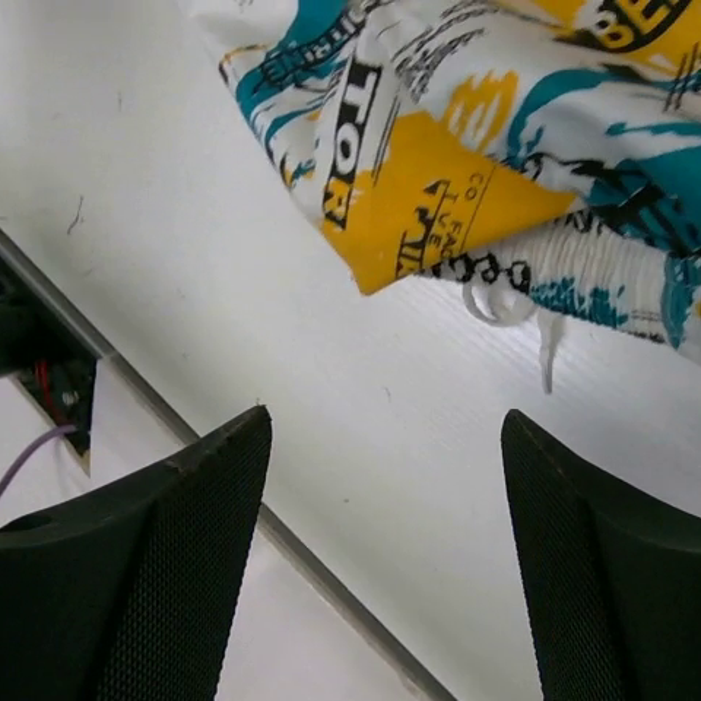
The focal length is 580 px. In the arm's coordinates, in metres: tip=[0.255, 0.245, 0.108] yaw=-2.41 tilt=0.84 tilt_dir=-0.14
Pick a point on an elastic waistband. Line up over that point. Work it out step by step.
Elastic waistband: pixel (628, 278)
Where the gripper would land: (536, 343)
Offset right in the picture ≈ 0.048 m
Offset up in the picture ≈ 0.037 m
Picture right, in the arm's axes = (cos(yaw), sin(yaw)) = (cos(-2.41), sin(-2.41)) = (-0.744, -0.668)
Picture up, in the arm's axes = (-sin(yaw), cos(yaw)) = (0.668, -0.744)
Move = offset right × picture right + offset up × picture up = 0.048 × (-0.744, -0.668) + 0.037 × (0.668, -0.744) = (-0.011, -0.060) m
Target = tip + move = (0.255, 0.245) + (-0.011, -0.060) = (0.244, 0.185) m
Length of the move = √((-0.011)² + (-0.060)²) = 0.061 m
Already lined up (within 0.02 m)? 0.061 ≥ 0.02, so no
